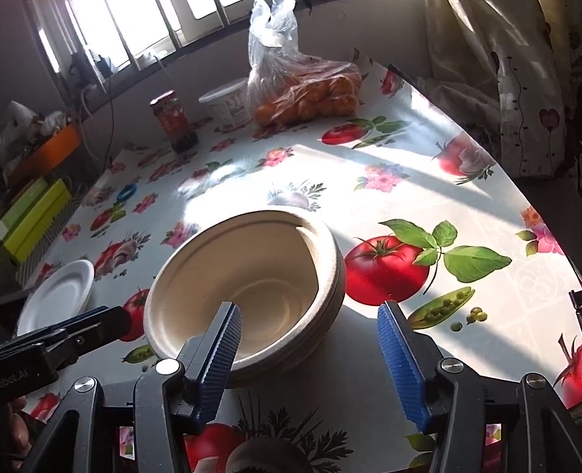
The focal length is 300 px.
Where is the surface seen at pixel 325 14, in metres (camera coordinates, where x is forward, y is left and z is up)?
(0.561, -0.074, 0.523)

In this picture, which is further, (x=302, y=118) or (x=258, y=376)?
(x=302, y=118)

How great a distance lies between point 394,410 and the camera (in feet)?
0.465

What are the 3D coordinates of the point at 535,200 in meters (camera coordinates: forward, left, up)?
(0.406, -0.439, 0.064)

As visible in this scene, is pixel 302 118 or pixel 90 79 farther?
pixel 90 79

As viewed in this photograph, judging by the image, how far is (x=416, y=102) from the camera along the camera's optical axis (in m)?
0.368

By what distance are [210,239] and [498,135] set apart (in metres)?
0.547

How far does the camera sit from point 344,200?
0.971 feet

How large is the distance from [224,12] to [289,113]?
385mm

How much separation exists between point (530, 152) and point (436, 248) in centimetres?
39.6

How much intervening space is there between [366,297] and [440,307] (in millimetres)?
54

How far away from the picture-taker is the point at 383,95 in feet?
1.496

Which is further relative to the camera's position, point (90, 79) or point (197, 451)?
point (90, 79)

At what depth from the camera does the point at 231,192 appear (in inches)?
15.41

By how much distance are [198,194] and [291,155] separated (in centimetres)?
14.8

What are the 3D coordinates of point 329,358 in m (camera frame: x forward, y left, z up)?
(0.182, -0.025, -0.079)

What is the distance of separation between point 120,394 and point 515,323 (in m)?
0.205

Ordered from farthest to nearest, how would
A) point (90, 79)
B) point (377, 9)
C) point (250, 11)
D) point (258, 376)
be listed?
point (90, 79), point (250, 11), point (377, 9), point (258, 376)

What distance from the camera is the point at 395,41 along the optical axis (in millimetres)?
589

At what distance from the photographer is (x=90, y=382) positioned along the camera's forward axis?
6.6 cm

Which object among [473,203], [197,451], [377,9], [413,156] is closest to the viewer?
[197,451]

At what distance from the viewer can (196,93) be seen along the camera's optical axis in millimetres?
701

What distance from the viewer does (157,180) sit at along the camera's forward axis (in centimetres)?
54.5
